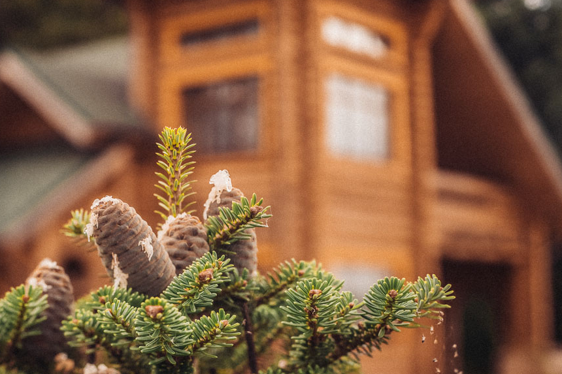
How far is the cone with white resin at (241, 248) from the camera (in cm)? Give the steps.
Endpoints: (219, 170), (253, 276)
True span ≈ 20.0 cm
Span in pixels = √((253 - 219)² + (276 - 170)²) = 111 px
Focal length ≈ 740 px
Depth = focal length × true span / span in pixels = 740 × 20.0 / 111 = 133.3 cm
